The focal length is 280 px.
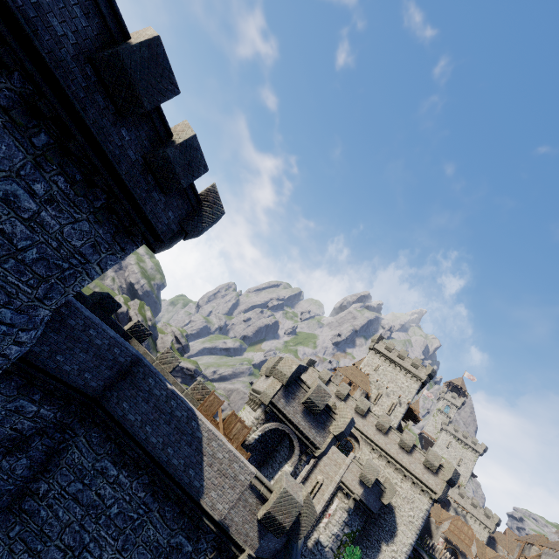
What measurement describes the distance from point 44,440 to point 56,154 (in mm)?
12485

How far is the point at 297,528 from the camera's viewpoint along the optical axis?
15.5 m

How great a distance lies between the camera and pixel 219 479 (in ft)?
45.0

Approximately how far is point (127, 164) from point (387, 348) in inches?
2082

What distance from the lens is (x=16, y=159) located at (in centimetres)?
695

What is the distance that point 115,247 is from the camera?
9906 mm

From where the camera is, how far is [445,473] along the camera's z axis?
31.1m

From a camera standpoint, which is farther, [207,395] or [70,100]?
[207,395]

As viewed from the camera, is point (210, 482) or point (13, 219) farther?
point (210, 482)

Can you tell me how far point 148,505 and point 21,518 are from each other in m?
4.99

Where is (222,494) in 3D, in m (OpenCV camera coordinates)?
(-2.78, 10.45, 13.56)

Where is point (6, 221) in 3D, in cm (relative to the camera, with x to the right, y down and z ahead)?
(-719, -153, 736)

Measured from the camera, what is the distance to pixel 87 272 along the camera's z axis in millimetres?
9578

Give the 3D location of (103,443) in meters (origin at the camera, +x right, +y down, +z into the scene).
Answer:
(-8.31, 7.74, 13.20)

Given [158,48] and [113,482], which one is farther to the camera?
[113,482]

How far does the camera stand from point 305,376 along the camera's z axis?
39.7 m

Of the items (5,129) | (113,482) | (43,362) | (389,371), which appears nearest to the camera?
(5,129)

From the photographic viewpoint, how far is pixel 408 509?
98.8 feet

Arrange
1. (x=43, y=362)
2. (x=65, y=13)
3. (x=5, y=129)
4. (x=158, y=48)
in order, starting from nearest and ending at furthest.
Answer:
(x=65, y=13)
(x=5, y=129)
(x=158, y=48)
(x=43, y=362)

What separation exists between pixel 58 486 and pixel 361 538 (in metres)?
30.6

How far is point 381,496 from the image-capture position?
29.0 m

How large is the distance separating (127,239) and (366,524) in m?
35.1

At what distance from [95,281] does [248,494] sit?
7825cm
